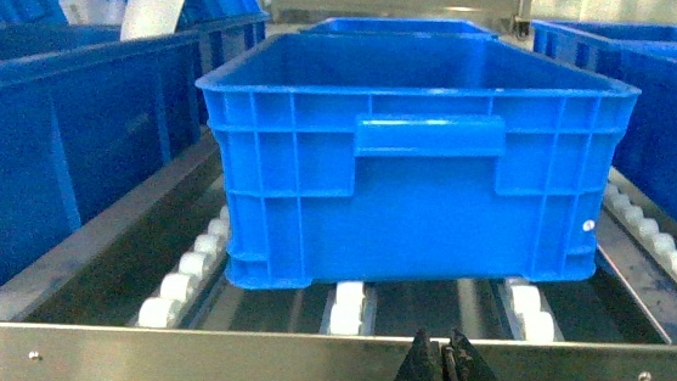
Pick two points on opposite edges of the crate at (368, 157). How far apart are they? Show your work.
Physical size ≈ 28.4 cm
Edges: (222, 162), (611, 151)
Apparent size = √((611 - 222)² + (162 - 151)²) = 389 px
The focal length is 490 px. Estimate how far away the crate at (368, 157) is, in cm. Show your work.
Depth = focal length · physical size / apparent size = 490 · 28.4 / 389 = 35.8 cm
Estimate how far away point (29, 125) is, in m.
0.377
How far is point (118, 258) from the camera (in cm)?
42.1
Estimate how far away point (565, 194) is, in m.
0.370
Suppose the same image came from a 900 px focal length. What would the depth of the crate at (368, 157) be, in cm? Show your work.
Depth = focal length · physical size / apparent size = 900 · 28.4 / 389 = 65.7 cm
